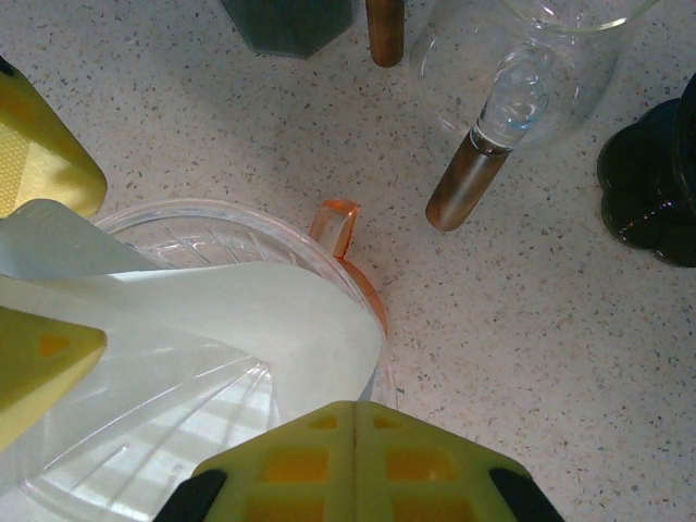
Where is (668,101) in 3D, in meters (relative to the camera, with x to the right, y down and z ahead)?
(0.187, -0.096, 0.247)

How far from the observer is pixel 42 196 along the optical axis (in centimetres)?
11.8

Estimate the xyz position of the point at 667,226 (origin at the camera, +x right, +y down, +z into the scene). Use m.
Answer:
(0.184, -0.022, 0.243)

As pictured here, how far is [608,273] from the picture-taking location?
256 mm

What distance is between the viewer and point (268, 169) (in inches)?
10.82

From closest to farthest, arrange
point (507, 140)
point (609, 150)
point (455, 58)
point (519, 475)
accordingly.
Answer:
point (519, 475) → point (507, 140) → point (609, 150) → point (455, 58)

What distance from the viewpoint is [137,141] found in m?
0.283

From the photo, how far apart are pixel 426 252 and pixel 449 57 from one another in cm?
12.5

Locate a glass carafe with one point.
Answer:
[522,65]

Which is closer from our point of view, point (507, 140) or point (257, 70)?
point (507, 140)

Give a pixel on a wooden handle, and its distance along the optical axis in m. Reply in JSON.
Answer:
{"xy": [463, 185], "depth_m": 0.196}

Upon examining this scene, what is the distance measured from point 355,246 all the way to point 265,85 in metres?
0.121

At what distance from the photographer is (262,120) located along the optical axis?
27.6 centimetres

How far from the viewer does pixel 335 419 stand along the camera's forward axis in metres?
0.081

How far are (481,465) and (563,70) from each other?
10.79 inches

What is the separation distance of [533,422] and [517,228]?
0.387 ft

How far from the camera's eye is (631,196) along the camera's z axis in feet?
0.802

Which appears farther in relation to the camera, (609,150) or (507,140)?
(609,150)

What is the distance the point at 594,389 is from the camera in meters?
0.254
